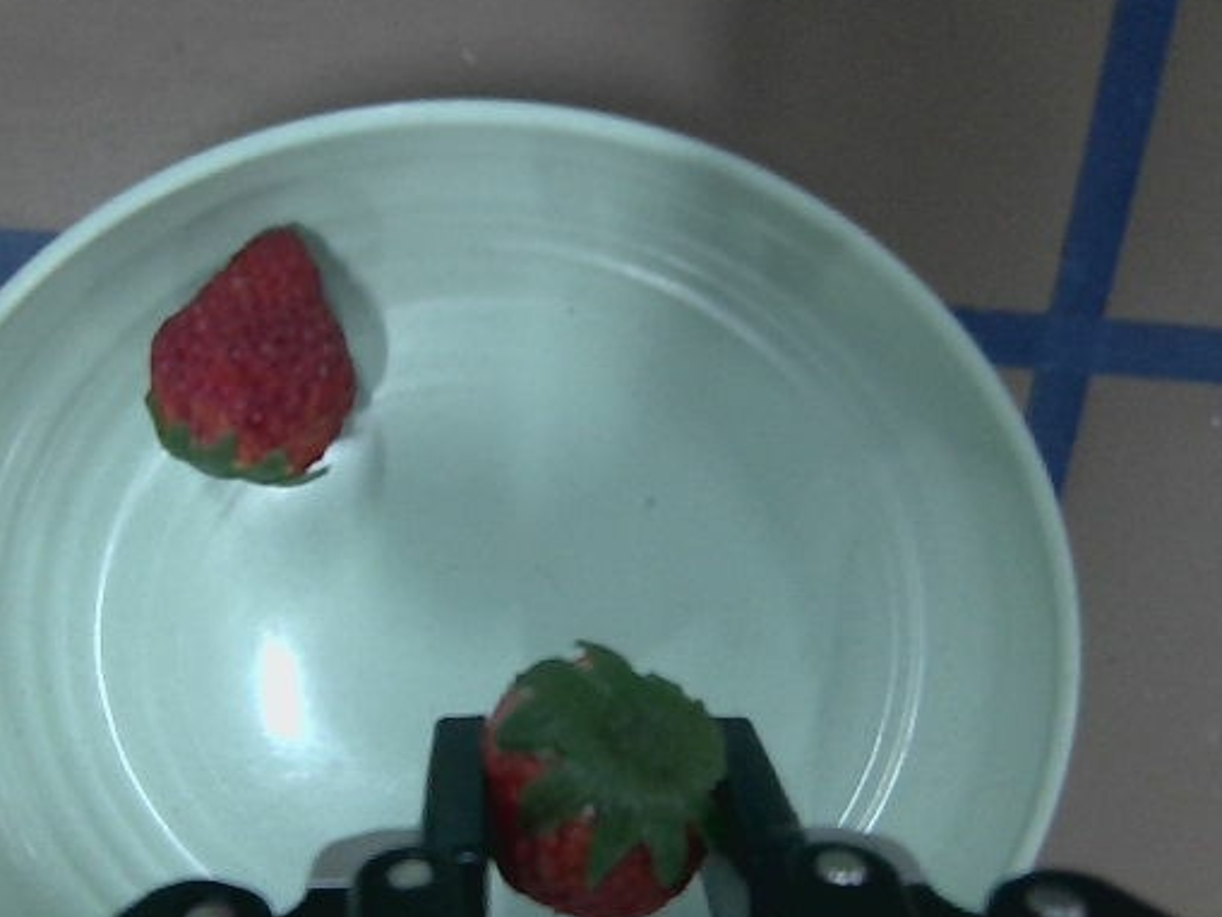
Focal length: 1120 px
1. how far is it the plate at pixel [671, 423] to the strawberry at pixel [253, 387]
68 millimetres
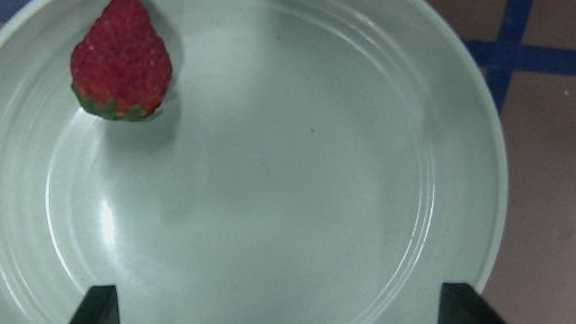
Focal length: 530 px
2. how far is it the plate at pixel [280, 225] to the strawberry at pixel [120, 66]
85 millimetres
